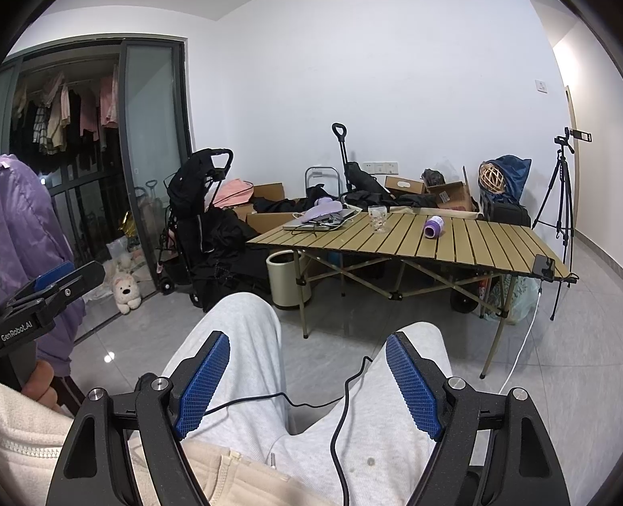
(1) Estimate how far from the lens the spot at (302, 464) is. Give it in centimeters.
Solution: 18.1cm.
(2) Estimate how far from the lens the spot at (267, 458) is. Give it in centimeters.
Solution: 19.5cm.
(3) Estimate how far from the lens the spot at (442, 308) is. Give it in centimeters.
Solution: 112.9cm.
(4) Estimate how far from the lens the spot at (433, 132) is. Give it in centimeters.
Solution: 132.3cm.
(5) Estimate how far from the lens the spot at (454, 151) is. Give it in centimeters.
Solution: 129.8cm.
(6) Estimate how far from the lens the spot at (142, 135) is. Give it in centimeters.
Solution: 144.6cm.
